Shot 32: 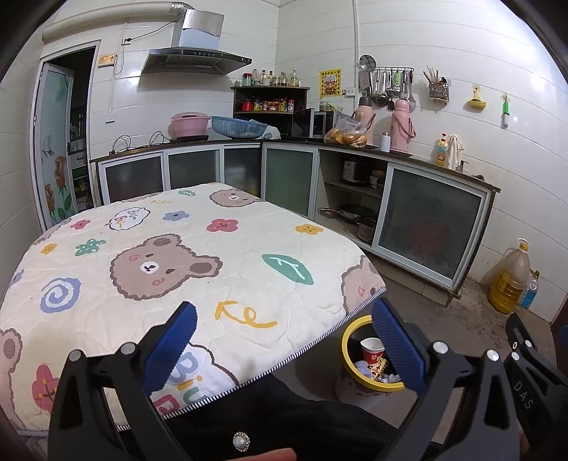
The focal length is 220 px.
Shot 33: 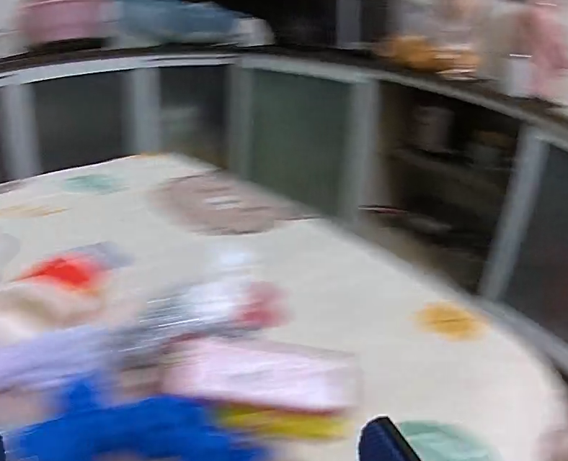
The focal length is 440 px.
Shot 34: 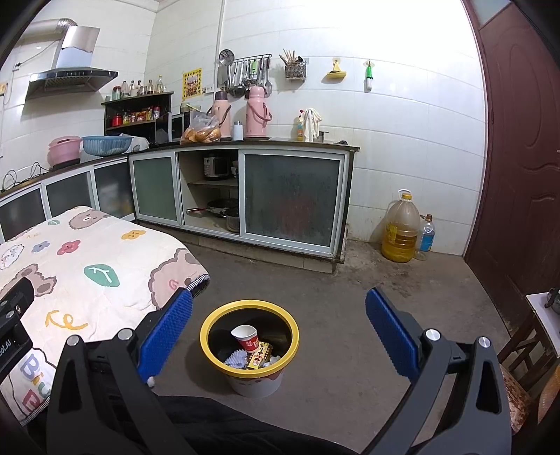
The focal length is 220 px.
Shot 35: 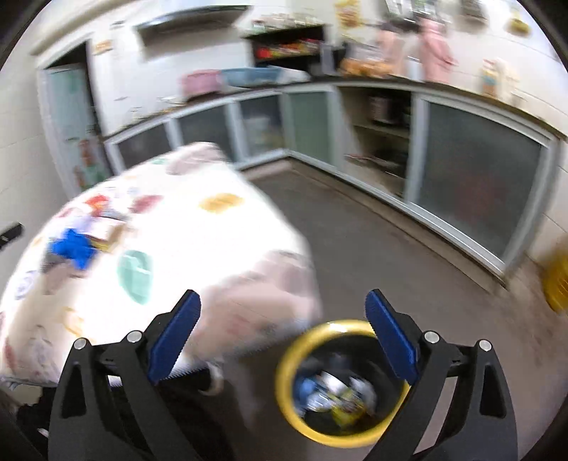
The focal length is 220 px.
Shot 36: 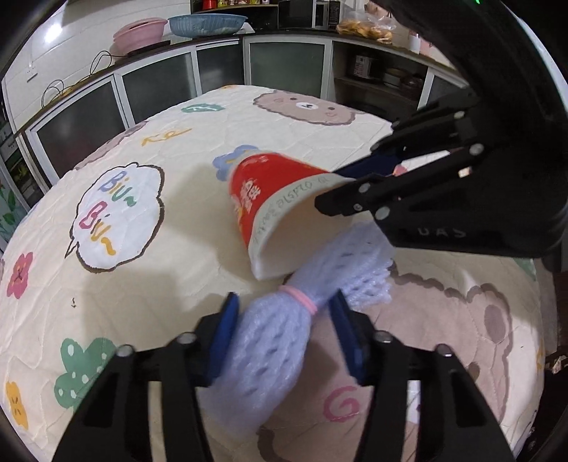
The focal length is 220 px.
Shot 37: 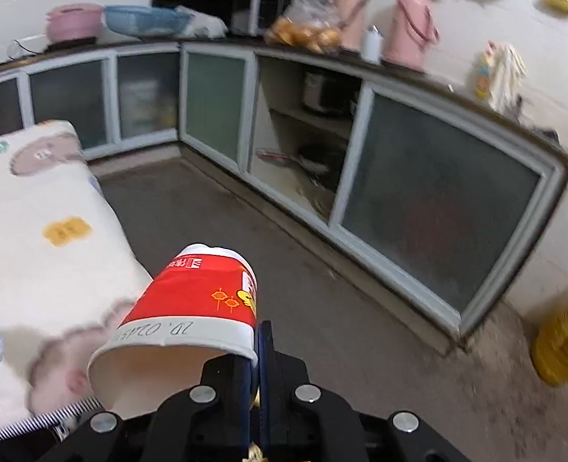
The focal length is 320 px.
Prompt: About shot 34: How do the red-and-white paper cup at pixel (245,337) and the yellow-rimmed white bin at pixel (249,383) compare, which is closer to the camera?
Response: The yellow-rimmed white bin is nearer.

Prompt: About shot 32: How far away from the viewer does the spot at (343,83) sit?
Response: Roughly 1.58 metres from the viewpoint.

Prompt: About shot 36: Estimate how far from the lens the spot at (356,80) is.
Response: I'd estimate 1.04 metres.

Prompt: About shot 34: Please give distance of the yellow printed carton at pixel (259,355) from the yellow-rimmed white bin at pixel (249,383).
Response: approx 0.14 metres

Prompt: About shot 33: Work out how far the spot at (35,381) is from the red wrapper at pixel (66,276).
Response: I get 0.10 metres.

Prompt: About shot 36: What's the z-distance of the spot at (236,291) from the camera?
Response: About 0.14 metres from the camera.

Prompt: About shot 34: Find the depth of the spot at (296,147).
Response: Roughly 1.05 metres from the viewpoint.

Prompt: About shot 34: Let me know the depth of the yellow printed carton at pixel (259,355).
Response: Around 0.62 metres.

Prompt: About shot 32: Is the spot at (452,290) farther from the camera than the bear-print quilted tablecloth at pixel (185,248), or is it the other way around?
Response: The more distant is the spot at (452,290).

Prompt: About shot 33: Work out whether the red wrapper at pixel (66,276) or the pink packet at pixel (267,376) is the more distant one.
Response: The red wrapper is further away.

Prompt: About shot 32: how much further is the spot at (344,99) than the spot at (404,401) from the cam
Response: It's 1.08 metres farther away.

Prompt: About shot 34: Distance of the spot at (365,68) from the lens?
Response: The spot at (365,68) sits about 1.18 metres away.

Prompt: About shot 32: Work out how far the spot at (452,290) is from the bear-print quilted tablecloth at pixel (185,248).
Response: Estimated: 1.27 metres.

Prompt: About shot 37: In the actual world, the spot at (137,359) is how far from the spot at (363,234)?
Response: I get 1.03 metres.

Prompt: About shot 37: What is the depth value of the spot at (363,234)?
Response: It's 1.08 metres away.

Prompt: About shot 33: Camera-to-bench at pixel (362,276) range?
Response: Somewhere near 0.47 metres.

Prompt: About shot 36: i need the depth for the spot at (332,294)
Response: 0.11 metres from the camera.

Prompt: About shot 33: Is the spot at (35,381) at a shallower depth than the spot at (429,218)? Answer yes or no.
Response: Yes.

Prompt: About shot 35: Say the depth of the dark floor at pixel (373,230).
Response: 1.08 metres or so.

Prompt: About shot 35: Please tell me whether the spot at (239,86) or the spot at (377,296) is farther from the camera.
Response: the spot at (239,86)

